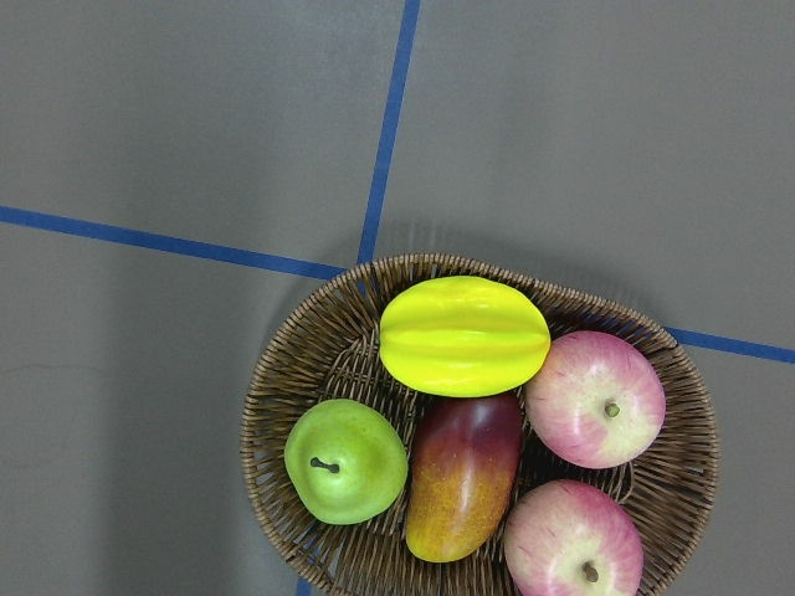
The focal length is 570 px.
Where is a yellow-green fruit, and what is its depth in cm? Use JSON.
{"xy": [462, 335], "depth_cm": 32.6}
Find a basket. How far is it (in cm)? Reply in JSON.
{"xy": [321, 354], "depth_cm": 38.2}
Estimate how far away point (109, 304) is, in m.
0.38
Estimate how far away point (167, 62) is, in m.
0.37
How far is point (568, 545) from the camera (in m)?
0.33
